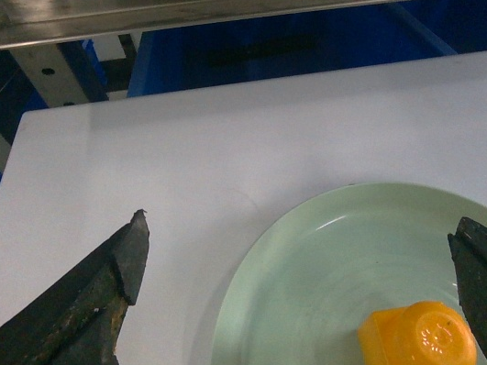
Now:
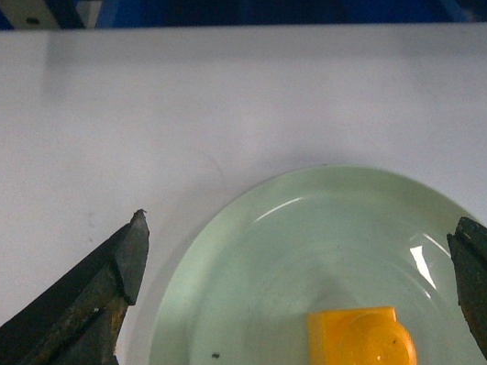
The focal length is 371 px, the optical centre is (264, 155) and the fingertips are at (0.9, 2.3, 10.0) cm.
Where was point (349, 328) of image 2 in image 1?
[402, 319]
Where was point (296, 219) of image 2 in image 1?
[333, 240]
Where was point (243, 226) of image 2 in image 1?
[282, 252]
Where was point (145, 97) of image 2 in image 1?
[177, 149]
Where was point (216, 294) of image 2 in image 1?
[266, 321]
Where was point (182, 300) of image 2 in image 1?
[232, 329]
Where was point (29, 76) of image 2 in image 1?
[75, 142]
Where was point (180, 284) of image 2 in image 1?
[229, 314]
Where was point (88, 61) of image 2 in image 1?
[125, 124]
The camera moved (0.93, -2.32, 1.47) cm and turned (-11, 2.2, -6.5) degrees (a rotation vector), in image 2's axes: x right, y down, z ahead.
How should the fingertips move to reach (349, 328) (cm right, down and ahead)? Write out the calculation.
Same point in image 1: (402, 319)
Lens distortion: small
Without the rotation = (402, 319) rotated by (11, -2.2, 6.5) degrees = (364, 251)
Disparity in y = 251 - 328 = -77 px
Pixels from centre = 251 - 155 = 96 px
Depth = (focal length * move down - pixels from centre * move ahead) / disparity = (371 * (-2.32) - 96 * 1.47) / (-77) = (-860.72 - 141.12) / (-77) = -1001.84 / (-77) = 13.0 cm
Right of the camera = (x - centre x) * depth / focal length = (349 - 264) * 13.0 / 371 = 3.0 cm
Down from the camera = (y - centre y) * depth / focal length = (328 - 155) * 13.0 / 371 = 6.1 cm
From the fingertips = (right, down, depth) - fingertips = (3.0, 6.1, 13.0) - (0.9, 2.3, 10.0) = (2.1, 3.8, 3.0) cm
If I closed now, would that point be between the fingertips? no
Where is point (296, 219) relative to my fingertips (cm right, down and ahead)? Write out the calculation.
Same point in image 1: (333, 240)
Lens distortion: small
Without the rotation = (333, 240) rotated by (11, -2.2, 6.5) degrees = (311, 173)
Disparity in y = 173 - 219 = -46 px
Pixels from centre = 173 - 155 = 18 px
Depth = (focal length * move down - pixels from centre * move ahead) / disparity = (371 * (-2.32) - 18 * 1.47) / (-46) = (-860.72 - 26.46) / (-46) = -887.18 / (-46) = 19.3 cm
Right of the camera = (x - centre x) * depth / focal length = (296 - 264) * 19.3 / 371 = 1.7 cm
Down from the camera = (y - centre y) * depth / focal length = (219 - 155) * 19.3 / 371 = 3.3 cm
From the fingertips = (right, down, depth) - fingertips = (1.7, 3.3, 19.3) - (0.9, 2.3, 10.0) = (0.8, 1.0, 9.3) cm
If I closed now, would that point be between the fingertips? no
